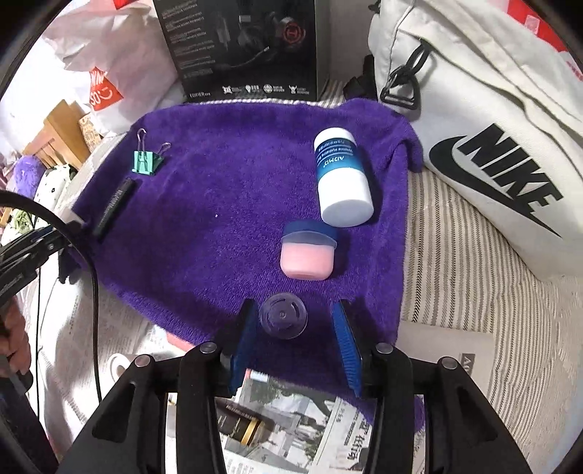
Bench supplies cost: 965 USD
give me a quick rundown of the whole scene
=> A purple towel is spread over a striped cloth, with a few small items on it, including a bottle, a small jar, a clear round piece and a binder clip. A black box, a white bag and a plastic bag sit around the edges, and there is printed paper near the bottom. Black gripper fingers reach in from the bottom of the frame.
camera to the purple towel at (225, 204) distance pls
Tell me briefly.
=> Depth: 17.7 cm.
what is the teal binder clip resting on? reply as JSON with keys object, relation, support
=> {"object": "teal binder clip", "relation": "on", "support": "purple towel"}
Looking at this photo, what's the depth of the small translucent cap at (282, 316)? Tell me briefly.
=> About 12.1 cm from the camera.
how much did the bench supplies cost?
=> The bench supplies cost 965 USD.
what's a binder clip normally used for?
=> It is normally used to hold sheets of paper together.
